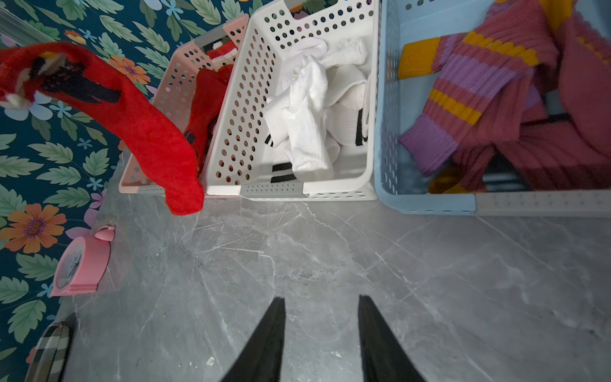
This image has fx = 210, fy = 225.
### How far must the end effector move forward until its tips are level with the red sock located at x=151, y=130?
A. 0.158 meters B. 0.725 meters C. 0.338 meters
A

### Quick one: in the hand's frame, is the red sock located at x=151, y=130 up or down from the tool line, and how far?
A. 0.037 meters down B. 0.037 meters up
B

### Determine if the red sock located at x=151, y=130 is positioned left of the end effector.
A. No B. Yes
B

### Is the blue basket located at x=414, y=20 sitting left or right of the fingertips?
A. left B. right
B

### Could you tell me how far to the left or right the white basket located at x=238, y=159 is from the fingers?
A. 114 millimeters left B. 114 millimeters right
A

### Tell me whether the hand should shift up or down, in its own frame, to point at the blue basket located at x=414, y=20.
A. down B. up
B

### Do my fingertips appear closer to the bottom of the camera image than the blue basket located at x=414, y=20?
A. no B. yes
B

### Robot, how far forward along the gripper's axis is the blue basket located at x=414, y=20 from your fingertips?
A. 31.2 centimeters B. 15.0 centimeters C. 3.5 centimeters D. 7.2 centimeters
A

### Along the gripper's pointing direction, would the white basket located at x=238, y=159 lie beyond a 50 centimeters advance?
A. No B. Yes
A

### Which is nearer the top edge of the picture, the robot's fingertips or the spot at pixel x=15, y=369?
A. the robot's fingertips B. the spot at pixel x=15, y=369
A

